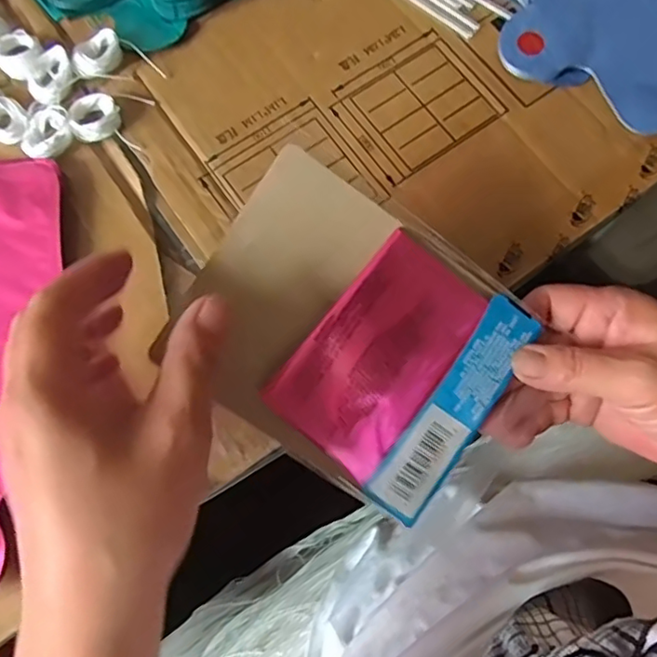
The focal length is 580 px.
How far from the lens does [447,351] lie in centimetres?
26.7

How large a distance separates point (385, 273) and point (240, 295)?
6.4 cm

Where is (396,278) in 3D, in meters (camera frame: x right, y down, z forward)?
(0.030, -0.022, 0.259)

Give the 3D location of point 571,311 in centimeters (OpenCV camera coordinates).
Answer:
(11.8, -0.8, 28.4)

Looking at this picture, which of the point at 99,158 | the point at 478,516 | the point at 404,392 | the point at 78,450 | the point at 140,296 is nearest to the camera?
the point at 78,450

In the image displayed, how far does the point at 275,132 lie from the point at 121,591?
0.837 ft

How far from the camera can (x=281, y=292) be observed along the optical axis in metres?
0.253

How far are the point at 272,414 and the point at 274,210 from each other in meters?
0.090

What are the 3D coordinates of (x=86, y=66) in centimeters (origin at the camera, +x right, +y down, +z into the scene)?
(-14.3, -15.5, 34.5)

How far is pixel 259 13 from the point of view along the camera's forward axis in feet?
1.214

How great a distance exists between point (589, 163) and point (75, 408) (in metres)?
0.297

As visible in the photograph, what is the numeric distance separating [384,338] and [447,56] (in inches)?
7.89

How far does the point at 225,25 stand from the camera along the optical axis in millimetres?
367

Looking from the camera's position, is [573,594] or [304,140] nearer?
[573,594]

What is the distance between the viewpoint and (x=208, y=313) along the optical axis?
0.226m

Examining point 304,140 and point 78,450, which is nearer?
point 78,450

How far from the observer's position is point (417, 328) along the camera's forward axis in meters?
0.263

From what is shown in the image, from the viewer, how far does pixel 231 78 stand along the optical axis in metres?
0.356

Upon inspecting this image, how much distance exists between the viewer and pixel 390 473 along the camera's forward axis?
269 millimetres

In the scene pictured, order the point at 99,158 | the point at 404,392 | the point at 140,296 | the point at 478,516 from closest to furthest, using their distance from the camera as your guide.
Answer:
the point at 404,392 → the point at 140,296 → the point at 99,158 → the point at 478,516

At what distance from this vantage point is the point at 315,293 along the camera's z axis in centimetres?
25.6

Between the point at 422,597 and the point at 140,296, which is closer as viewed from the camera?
the point at 140,296

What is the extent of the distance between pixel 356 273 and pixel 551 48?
0.198 metres
